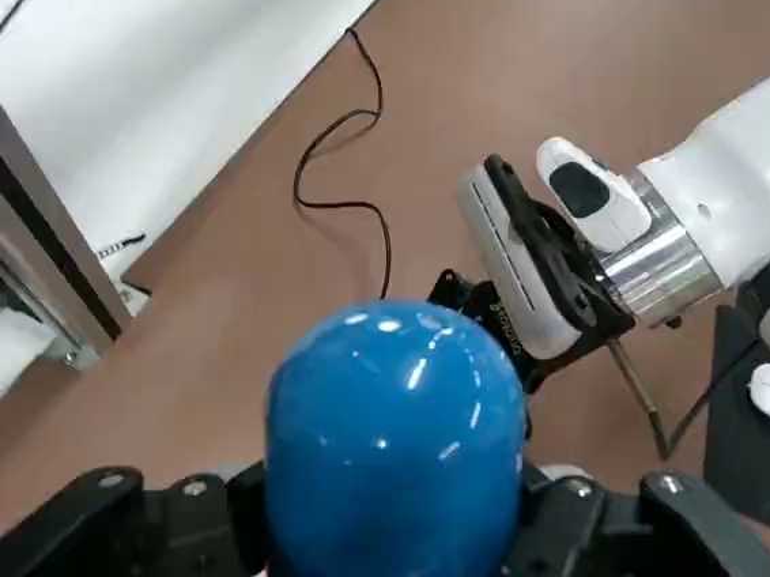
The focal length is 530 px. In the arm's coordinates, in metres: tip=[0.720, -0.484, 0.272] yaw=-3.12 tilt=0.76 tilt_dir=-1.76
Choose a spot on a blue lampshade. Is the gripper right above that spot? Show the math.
Blue lampshade: pixel (395, 430)
Spot straight below the gripper: (410, 429)
Offset right in the picture ≈ -0.009 m
Offset up in the picture ≈ -0.019 m
Picture right, in the arm's axes = (cos(yaw), sin(yaw)) = (cos(-3.12), sin(-3.12)) = (-1.000, -0.022)
Picture up, in the arm's axes = (-sin(yaw), cos(yaw)) = (0.022, -1.000)
Move = offset right × picture right + offset up × picture up = -0.009 × (-1.000, -0.022) + (-0.019) × (0.022, -1.000) = (0.009, 0.019) m
New position = tip + move = (0.720, -0.484) + (0.009, 0.019) = (0.729, -0.465) m
Distance to move = √(0.009² + 0.019²) = 0.021 m
Lined up (within 0.02 m)? 0.021 ≥ 0.02, so no
